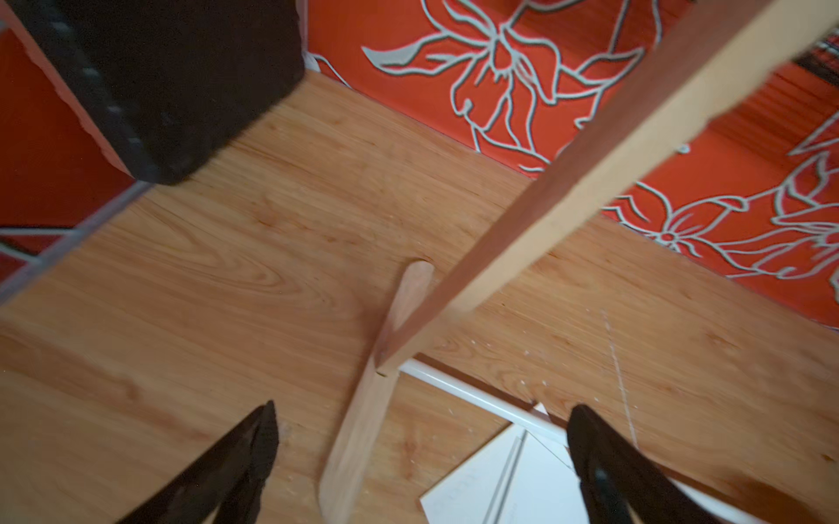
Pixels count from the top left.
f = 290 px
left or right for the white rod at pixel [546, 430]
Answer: Compared with the jaws, the white rod at pixel [546, 430] is off to the right.
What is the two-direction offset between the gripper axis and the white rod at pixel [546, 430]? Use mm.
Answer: The in-plane displacement from the gripper axis to the white rod at pixel [546, 430] amounts to 113 millimetres to the right and 173 millimetres down.
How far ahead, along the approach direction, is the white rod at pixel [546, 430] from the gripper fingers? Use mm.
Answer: Measured along the approach axis, the fingertips are short of the white rod at pixel [546, 430] by 112 millimetres.
